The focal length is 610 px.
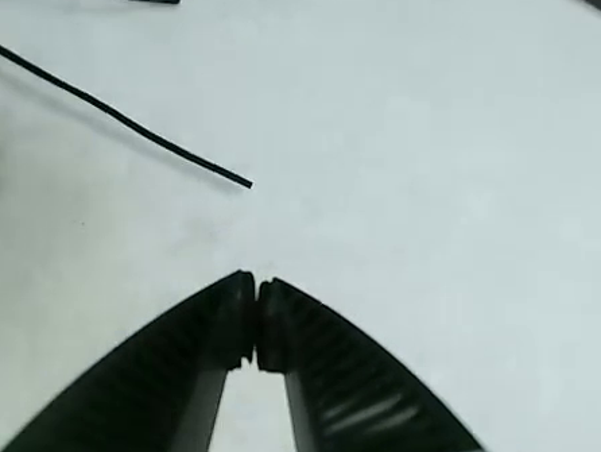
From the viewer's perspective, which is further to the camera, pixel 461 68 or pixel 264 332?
pixel 461 68

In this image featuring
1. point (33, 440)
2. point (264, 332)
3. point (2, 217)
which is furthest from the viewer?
point (2, 217)

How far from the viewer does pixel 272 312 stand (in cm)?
12.1

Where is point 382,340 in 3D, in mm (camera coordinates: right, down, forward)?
(37, 52, 282)

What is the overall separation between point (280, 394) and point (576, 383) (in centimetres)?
14.8

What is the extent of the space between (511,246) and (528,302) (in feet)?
0.095

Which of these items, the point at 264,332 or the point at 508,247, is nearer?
the point at 264,332

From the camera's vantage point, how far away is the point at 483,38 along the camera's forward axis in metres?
0.346

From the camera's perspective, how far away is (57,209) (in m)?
0.255

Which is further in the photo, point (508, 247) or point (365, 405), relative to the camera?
point (508, 247)

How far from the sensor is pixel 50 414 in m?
0.088

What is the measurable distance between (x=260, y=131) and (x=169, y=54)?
0.187ft

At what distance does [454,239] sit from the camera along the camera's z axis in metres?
0.306

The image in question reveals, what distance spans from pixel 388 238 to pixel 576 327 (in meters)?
0.106

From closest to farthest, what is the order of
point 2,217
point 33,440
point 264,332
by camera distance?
point 33,440, point 264,332, point 2,217

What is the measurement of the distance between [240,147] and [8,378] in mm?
137

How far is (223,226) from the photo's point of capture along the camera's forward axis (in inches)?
10.77

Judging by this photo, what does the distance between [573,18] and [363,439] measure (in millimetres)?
358

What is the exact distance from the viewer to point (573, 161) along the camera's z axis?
1.117 feet

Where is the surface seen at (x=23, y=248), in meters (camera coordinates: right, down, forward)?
(-0.113, 0.009, 0.247)

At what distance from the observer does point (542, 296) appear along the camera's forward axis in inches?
12.30

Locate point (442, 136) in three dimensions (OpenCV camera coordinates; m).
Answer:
(0.074, -0.046, 0.320)

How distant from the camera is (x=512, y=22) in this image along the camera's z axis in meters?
0.356
